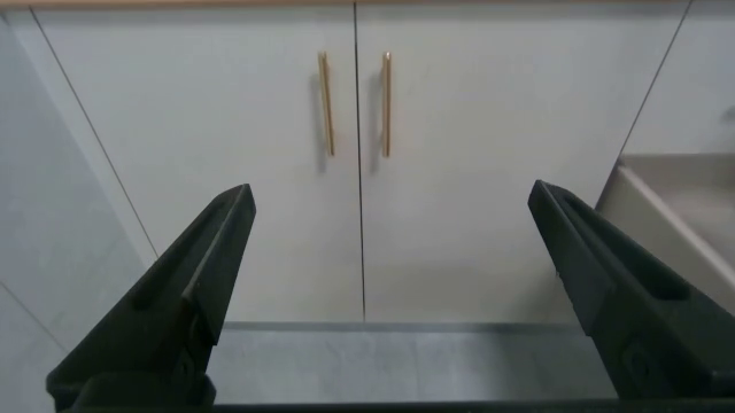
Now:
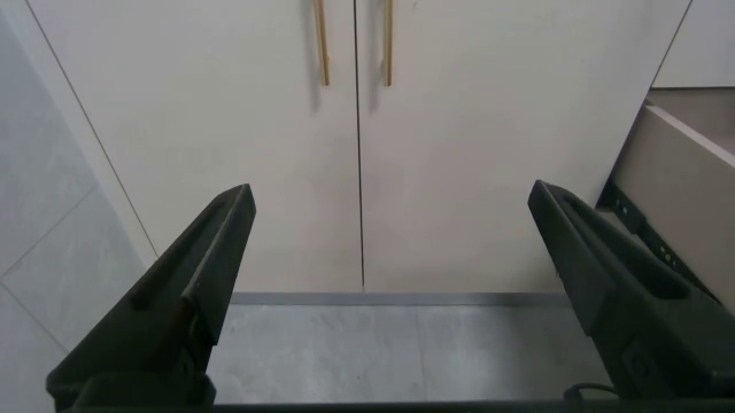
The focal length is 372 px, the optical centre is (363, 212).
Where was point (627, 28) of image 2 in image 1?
[601, 106]
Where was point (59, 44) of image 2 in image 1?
[93, 118]
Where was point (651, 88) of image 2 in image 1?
[623, 151]
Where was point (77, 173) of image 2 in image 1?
[104, 225]
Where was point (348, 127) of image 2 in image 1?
[351, 186]
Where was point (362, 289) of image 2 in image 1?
[362, 319]
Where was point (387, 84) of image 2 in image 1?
[386, 155]
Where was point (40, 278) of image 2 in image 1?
[74, 323]
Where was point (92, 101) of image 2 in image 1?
[120, 164]
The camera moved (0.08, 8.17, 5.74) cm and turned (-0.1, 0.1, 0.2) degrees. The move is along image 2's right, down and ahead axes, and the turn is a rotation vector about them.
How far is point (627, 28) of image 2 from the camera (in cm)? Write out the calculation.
In image 1: (601, 106)
Lens distortion: too large to triangulate
Depth by eye: about 45.3 cm
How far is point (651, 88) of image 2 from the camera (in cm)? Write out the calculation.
In image 1: (623, 151)
Lens distortion: too large to triangulate
Depth by eye: about 51.2 cm
